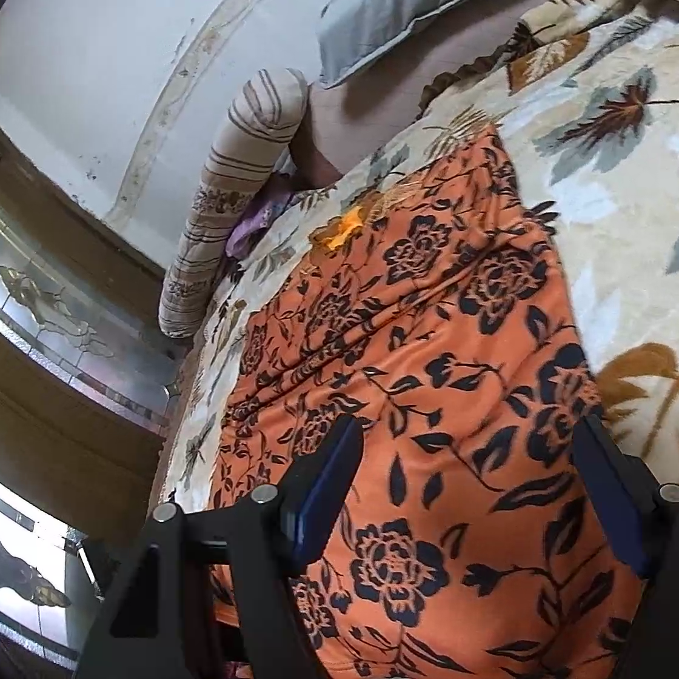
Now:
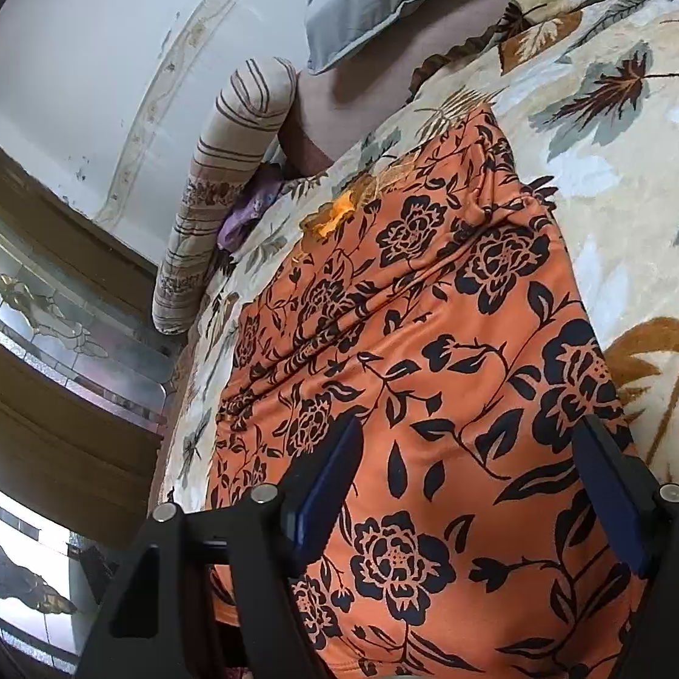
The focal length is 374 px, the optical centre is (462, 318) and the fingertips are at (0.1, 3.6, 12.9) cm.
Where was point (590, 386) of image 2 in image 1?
[580, 407]
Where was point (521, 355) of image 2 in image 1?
[517, 375]
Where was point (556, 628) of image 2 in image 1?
[542, 632]
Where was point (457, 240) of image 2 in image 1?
[461, 262]
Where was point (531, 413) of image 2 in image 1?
[525, 430]
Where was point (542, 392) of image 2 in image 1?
[536, 411]
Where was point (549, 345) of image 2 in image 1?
[544, 367]
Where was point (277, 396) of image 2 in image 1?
[283, 405]
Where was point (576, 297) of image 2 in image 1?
[570, 323]
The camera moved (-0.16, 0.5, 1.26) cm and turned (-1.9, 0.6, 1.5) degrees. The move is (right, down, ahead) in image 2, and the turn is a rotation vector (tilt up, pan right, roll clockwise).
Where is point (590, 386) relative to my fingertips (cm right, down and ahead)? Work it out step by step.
Match in image 1: (580, 407)
Lens distortion: small
Corrected for the turn = (580, 407) rotated by (1.9, -0.6, -1.5) degrees = (577, 391)
Shift in x = 577 - 590 = -13 px
Pixels from centre = 577 - 462 = 115 px
Depth = (focal length * move right - pixels from centre * move ahead) / shift = (374 * (-0.16) - 115 * 1.26) / (-13) = (-59.84 - 144.9) / (-13) = -204.74 / (-13) = 15.7 cm
Right of the camera: about 5.7 cm
Down from the camera: about 3.0 cm
Offset = (right, down, depth) - fingertips = (5.7, 3.0, 15.7) - (0.1, 3.6, 12.9) = (5.6, -0.6, 2.8) cm
Would closing now pinch that exact spot? no
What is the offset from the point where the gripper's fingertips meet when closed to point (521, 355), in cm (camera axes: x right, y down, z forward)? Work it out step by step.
Match in image 1: (517, 375)
Lens distortion: small
Corrected for the turn = (517, 375) rotated by (1.9, -0.6, -1.5) degrees = (514, 361)
Shift in x = 514 - 521 = -7 px, too small to triangulate
Depth by eye: about 19.4 cm
Right of the camera = (x - centre x) * depth / focal length = (521 - 462) * 19.4 / 374 = 3.1 cm
Down from the camera = (y - centre y) * depth / focal length = (355 - 318) * 19.4 / 374 = 1.9 cm
Offset = (right, down, depth) - fingertips = (3.1, 1.9, 19.4) - (0.1, 3.6, 12.9) = (3.0, -1.7, 6.5) cm
Would closing now pinch that exact spot? no
